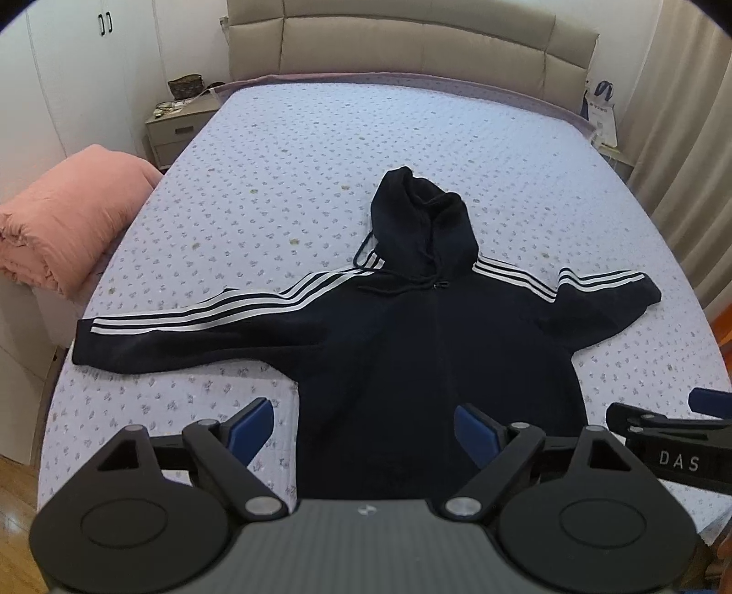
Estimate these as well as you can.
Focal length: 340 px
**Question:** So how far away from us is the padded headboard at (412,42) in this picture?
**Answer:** roughly 120.2 cm

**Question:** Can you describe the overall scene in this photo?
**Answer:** A dark hooded top is spread out on a bed with a light, small-patterned sheet in a bedroom. A folded pink quilt-like bundle sits to the left, and there are white cabinets, a bedside table and a beige curtain around the bed. Black gripper parts with blue pads are visible along the bottom and right edges.

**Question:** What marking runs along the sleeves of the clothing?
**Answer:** Three white stripes

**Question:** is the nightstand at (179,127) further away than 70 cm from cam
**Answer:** yes

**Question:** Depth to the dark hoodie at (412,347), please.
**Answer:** roughly 53.7 cm

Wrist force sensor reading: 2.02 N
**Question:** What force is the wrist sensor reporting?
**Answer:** The wrist sensor is reporting a force of 2.02 N.

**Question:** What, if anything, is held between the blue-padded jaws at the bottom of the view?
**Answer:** Nothing

